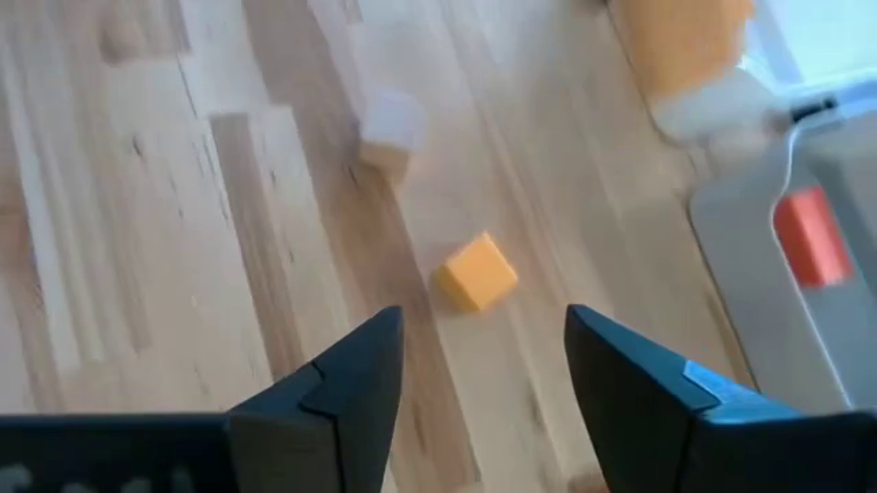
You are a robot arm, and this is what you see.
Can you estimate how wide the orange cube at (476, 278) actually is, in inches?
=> 1.5 inches
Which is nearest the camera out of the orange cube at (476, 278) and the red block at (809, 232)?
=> the orange cube
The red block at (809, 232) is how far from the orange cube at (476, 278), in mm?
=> 226 millimetres
